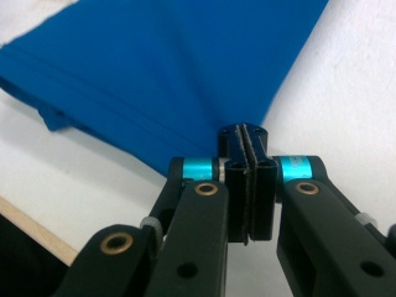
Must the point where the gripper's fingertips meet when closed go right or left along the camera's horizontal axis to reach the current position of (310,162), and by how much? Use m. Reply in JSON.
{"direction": "right", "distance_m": 0.020}

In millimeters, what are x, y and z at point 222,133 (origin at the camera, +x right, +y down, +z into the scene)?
(9, -6, 102)

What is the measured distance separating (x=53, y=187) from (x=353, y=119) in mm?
153

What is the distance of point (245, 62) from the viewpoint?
0.140 meters

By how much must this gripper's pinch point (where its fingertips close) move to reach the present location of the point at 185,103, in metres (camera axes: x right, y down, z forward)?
(-0.021, -0.028, 0.020)

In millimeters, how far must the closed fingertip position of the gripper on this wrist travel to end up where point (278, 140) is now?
29

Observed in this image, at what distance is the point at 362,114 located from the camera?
0.121m

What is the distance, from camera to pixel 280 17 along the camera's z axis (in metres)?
0.154

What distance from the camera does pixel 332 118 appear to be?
12.4 centimetres

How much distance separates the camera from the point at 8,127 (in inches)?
6.83

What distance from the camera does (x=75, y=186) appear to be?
0.141 meters

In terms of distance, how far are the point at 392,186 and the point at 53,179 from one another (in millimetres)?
160

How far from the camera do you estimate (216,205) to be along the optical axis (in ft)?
0.216

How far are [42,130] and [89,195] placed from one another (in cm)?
5.9

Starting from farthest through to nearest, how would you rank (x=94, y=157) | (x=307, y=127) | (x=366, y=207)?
(x=94, y=157) > (x=307, y=127) > (x=366, y=207)

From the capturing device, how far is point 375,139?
0.114 m

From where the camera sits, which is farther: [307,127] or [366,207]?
[307,127]

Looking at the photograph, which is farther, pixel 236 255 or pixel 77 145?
pixel 77 145

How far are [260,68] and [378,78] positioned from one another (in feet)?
0.192

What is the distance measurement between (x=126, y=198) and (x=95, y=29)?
11.5cm

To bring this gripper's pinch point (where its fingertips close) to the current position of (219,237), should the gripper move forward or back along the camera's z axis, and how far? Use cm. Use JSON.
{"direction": "back", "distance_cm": 5.6}

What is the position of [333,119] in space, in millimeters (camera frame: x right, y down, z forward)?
(64, -14, 124)

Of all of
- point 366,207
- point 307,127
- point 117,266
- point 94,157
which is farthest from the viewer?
point 94,157

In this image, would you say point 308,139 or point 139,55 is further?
point 139,55

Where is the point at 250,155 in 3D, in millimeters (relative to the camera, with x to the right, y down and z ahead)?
(17, 2, 86)

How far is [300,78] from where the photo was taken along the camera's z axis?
0.139m
